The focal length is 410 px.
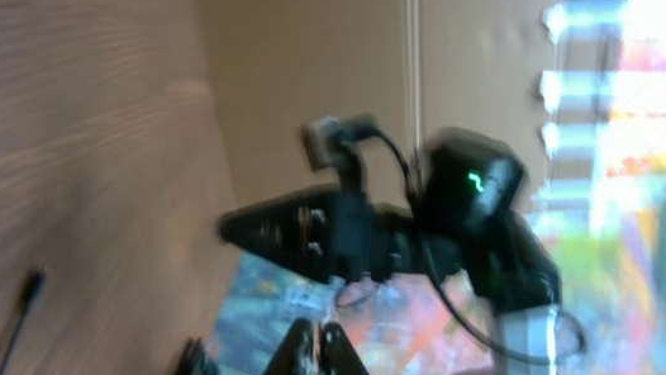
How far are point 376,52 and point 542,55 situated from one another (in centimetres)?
35.0

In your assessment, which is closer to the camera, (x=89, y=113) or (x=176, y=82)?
(x=89, y=113)

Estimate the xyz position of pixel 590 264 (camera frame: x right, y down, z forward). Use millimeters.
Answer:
(675, 201, 1087)

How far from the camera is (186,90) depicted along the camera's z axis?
74.2 cm

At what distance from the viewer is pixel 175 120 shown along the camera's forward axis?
681 millimetres

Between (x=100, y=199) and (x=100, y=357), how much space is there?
16.8cm

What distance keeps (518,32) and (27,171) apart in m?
0.88

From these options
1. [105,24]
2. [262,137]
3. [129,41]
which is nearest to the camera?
[105,24]

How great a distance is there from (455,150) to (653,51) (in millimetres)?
862

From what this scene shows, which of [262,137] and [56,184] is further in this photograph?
[262,137]

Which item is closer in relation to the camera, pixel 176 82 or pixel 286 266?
pixel 286 266

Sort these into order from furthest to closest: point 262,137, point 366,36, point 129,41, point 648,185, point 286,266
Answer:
point 648,185
point 262,137
point 366,36
point 129,41
point 286,266

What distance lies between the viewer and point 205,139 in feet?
2.70

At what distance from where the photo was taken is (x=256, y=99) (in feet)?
2.98

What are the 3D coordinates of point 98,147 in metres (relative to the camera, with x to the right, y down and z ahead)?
(-0.265, -0.045, 0.454)

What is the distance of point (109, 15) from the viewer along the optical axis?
51.0 cm

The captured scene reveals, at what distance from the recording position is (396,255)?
326 mm

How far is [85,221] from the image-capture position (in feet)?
1.38

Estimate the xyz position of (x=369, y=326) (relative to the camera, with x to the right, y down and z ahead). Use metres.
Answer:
(0.101, 0.392, 1.161)

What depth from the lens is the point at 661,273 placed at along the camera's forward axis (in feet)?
3.61

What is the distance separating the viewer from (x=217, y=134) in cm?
89.3

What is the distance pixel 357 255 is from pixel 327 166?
0.264 feet

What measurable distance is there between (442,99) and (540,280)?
25.40 inches
